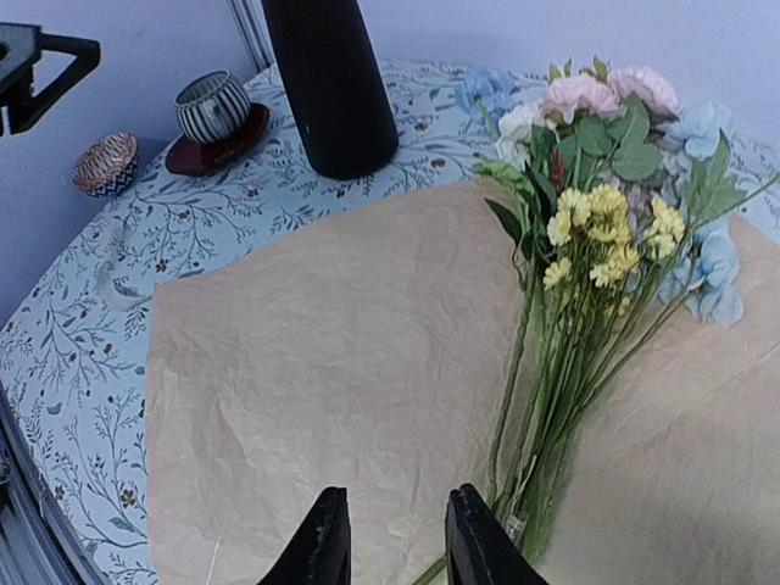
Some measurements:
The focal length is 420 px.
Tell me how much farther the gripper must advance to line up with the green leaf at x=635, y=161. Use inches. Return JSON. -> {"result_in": 8.5}
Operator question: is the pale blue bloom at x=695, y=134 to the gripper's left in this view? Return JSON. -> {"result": false}
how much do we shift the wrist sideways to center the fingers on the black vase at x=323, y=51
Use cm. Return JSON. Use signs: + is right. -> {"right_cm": -5.6}
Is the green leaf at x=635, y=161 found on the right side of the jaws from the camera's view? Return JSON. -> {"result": true}
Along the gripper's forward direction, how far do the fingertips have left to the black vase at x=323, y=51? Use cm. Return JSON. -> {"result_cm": 29.0}
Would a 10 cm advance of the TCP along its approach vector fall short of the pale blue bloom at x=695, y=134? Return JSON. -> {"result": true}
